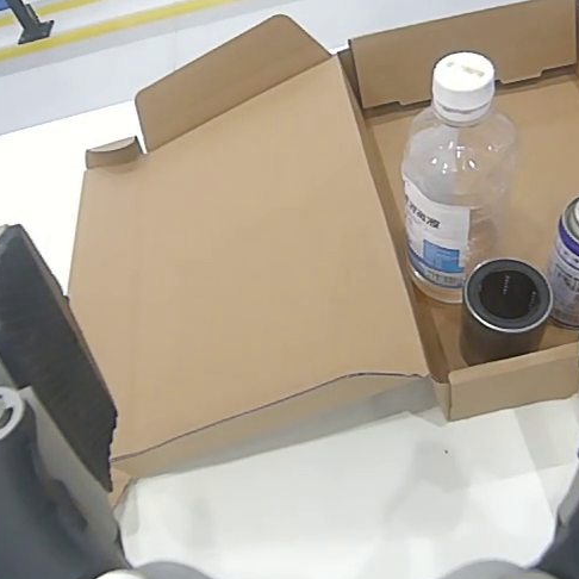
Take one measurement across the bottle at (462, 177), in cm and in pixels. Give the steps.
Real size ≈ 6.1 cm
Edges: (401, 168), (511, 185)
Size in the image = √((511 − 401)² + (185 − 168)²) = 111 px
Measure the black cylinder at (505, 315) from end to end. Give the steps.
Real size ≈ 5.7 cm
Edges: (503, 356), (509, 259)
Size in the image = √((509 − 503)² + (356 − 259)²) = 97 px
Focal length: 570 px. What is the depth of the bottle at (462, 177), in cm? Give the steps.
Distance from the camera = focal length × real size / size in the image = 570 × 6.1 / 111 = 31.3 cm
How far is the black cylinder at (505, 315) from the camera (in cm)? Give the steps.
Distance from the camera = focal length × real size / size in the image = 570 × 5.7 / 97 = 33.5 cm
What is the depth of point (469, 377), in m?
0.309
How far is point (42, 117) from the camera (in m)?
2.049
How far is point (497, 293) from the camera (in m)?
0.342
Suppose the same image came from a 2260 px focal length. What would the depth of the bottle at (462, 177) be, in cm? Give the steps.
Distance from the camera = focal length × real size / size in the image = 2260 × 6.1 / 111 = 124.2 cm
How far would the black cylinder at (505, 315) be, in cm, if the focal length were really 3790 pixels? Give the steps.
Distance from the camera = focal length × real size / size in the image = 3790 × 5.7 / 97 = 222.7 cm
